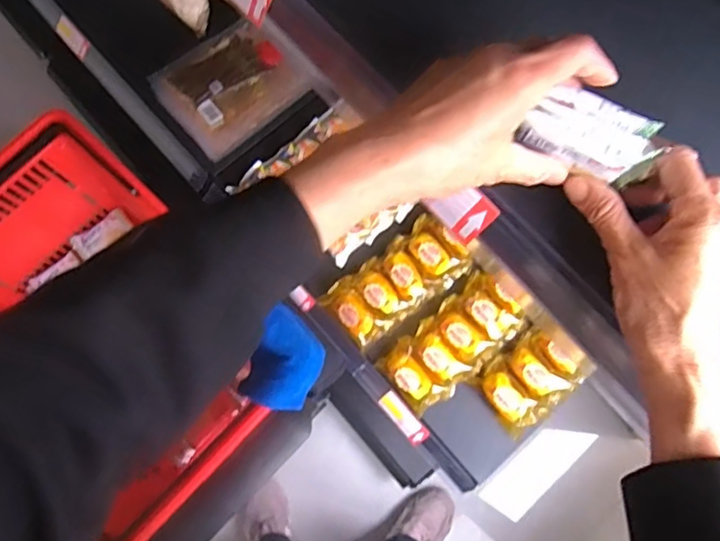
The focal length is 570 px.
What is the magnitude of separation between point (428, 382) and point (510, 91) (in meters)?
0.659

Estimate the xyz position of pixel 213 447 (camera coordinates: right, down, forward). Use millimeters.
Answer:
(-168, 201, 655)

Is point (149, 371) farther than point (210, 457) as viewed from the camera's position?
No

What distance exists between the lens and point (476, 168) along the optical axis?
31.9 centimetres

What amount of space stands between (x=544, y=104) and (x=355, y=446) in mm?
1090

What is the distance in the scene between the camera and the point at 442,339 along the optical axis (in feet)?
3.042

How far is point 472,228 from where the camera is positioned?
0.411 meters

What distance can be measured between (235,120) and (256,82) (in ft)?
0.251

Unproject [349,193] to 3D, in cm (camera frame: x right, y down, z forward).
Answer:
(-0.5, -4.0, 29.8)

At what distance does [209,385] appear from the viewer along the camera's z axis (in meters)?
0.310

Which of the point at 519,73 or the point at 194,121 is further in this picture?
the point at 194,121

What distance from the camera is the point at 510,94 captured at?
302 millimetres

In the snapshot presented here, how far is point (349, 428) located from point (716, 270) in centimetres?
104.7

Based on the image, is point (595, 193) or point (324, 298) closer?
point (595, 193)

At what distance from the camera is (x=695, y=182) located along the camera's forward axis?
331mm

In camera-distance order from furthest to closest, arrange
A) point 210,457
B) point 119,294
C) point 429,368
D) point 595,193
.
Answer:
point 429,368 → point 210,457 → point 595,193 → point 119,294

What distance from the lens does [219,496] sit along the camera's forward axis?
0.692 metres

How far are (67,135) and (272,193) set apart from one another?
575mm

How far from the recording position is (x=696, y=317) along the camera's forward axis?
1.141ft

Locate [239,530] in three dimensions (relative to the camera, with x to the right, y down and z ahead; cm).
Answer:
(-24.8, 53.5, 118.8)

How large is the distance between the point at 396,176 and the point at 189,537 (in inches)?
22.51

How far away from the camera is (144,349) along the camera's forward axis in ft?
0.855

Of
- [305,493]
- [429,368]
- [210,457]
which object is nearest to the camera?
[210,457]
